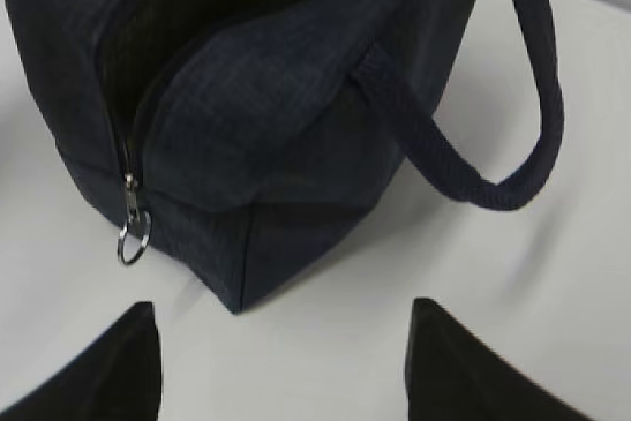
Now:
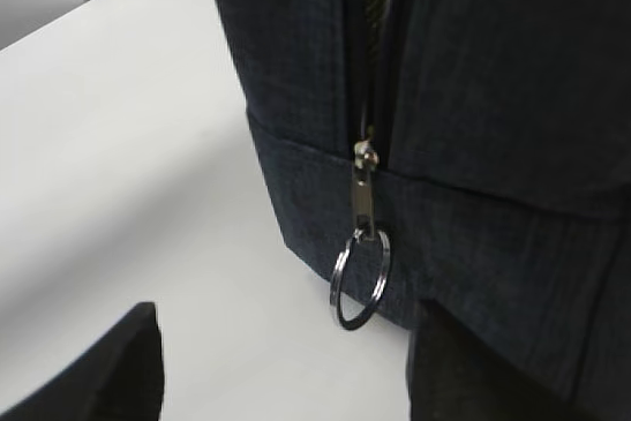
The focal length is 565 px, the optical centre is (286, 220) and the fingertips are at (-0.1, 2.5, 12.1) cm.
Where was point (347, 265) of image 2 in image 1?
[126, 234]
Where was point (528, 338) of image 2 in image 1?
[219, 260]
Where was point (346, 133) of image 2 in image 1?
[118, 167]
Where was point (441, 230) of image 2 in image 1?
[174, 214]
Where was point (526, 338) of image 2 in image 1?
[218, 260]
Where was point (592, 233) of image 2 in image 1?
[242, 217]
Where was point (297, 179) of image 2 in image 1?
[91, 181]
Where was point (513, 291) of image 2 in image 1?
[209, 241]
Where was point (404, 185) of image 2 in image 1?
[153, 194]
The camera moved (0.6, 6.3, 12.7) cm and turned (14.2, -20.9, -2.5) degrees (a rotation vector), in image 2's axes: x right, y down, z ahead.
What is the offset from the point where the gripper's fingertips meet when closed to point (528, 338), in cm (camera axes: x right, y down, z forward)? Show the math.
In image 1: (219, 260)
Lens distortion: small
Corrected for the turn = (219, 260) rotated by (-14.2, 20.9, 2.5) degrees = (426, 412)
Parallax in x = 426 − 528 = -102 px
Pixels from centre = 426 − 286 = 140 px
Depth = (focal length × move right − pixels from centre × move ahead) / parallax = (565 × 0.6 − 140 × 12.7) / (-102) = (339 − 1778) / (-102) = -1439 / (-102) = 14.1 cm
Right of the camera = (x − centre x) × depth / focal length = (528 − 286) × 14.1 / 565 = 6.0 cm
Down from the camera = (y − centre y) × depth / focal length = (338 − 220) × 14.1 / 565 = 2.9 cm
From the fingertips = (right, down, depth) − fingertips = (6.0, 2.9, 14.1) − (-0.1, 2.5, 12.1) = (6.1, 0.4, 2.0) cm
Would closing now pinch that exact spot? no
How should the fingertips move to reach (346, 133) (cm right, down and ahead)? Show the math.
In image 1: (118, 167)
Lens distortion: small
Corrected for the turn = (118, 167) rotated by (-14.2, 20.9, 2.5) degrees = (329, 306)
Parallax in y = 306 − 133 = 173 px
Pixels from centre = 306 − 220 = 86 px
Depth = (focal length × move down − pixels from centre × move ahead) / parallax = (565 × 6.3 − 86 × 12.7) / 173 = (3559.5 − 1092.2) / 173 = 2467.3 / 173 = 14.3 cm
Right of the camera = (x − centre x) × depth / focal length = (346 − 286) × 14.3 / 565 = 1.5 cm
Down from the camera = (y − centre y) × depth / focal length = (133 − 220) × 14.3 / 565 = -2.2 cm
From the fingertips = (right, down, depth) − fingertips = (1.5, -2.2, 14.3) − (-0.1, 2.5, 12.1) = (1.6, -4.7, 2.2) cm
Would closing now pinch that exact spot? no
